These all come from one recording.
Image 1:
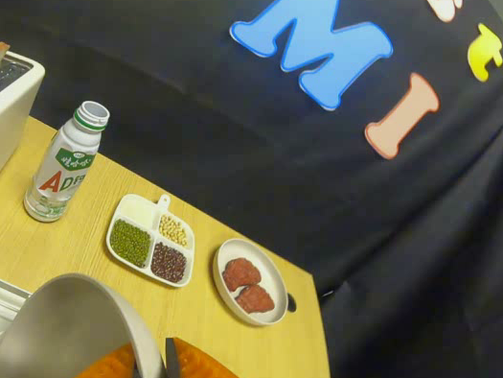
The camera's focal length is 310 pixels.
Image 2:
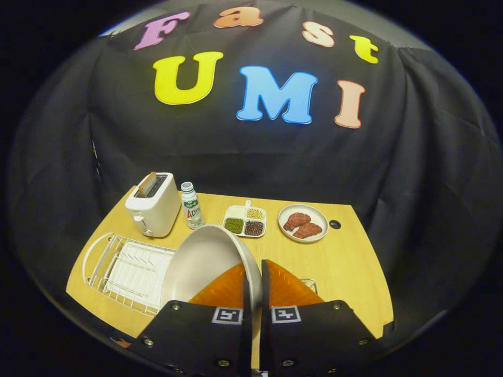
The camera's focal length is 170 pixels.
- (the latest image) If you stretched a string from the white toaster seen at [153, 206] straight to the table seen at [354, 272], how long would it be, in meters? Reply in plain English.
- The distance of the white toaster seen at [153, 206] from the table seen at [354, 272] is about 0.683 meters.
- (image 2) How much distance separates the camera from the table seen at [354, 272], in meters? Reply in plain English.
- Measured from the camera, the table seen at [354, 272] is 0.430 meters away.
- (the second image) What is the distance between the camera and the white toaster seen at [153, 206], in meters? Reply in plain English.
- From the lens, the white toaster seen at [153, 206] is about 0.451 meters away.
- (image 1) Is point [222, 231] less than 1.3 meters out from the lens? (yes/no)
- yes
